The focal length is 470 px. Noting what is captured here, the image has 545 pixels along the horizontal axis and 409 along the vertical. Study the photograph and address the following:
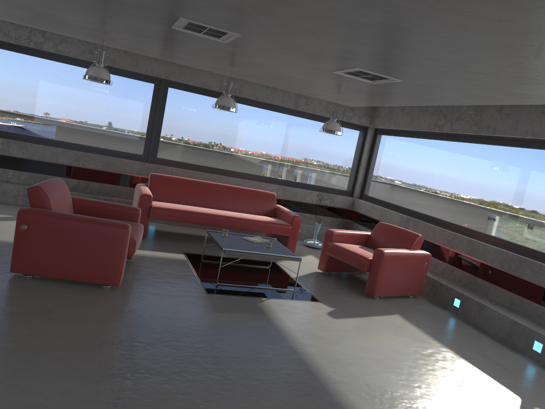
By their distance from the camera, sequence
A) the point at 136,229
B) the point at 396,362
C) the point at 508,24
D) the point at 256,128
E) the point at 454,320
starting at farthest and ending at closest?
the point at 256,128
the point at 454,320
the point at 136,229
the point at 396,362
the point at 508,24

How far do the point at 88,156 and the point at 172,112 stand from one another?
1632 millimetres

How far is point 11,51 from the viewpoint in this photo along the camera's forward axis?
7.46 meters

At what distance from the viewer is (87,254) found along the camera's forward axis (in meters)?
4.59

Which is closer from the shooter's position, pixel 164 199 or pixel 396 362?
pixel 396 362

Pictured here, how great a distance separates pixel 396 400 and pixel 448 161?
196 inches

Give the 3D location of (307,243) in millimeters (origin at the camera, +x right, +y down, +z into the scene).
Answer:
(644, 723, 8719)

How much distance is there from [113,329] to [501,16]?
3.51 m

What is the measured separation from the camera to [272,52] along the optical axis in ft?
15.9

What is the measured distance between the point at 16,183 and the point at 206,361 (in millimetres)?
5590

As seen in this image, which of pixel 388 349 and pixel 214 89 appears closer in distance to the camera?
pixel 388 349

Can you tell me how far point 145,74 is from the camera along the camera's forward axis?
811cm

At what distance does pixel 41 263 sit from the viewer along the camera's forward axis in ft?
14.9

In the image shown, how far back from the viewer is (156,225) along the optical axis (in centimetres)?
803

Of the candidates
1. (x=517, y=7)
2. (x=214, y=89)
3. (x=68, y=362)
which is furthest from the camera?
(x=214, y=89)

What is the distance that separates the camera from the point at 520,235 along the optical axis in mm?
6211

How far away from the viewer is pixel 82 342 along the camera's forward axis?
355cm

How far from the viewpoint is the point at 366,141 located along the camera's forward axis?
9.71 metres

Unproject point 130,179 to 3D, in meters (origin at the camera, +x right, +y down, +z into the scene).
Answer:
(-2.49, -0.43, 8.29)

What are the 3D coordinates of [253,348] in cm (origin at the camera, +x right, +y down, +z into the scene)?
(-16, 123, 403)

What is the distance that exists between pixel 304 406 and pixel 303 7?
2703 mm

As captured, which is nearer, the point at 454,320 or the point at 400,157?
the point at 454,320

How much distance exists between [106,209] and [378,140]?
5976 mm
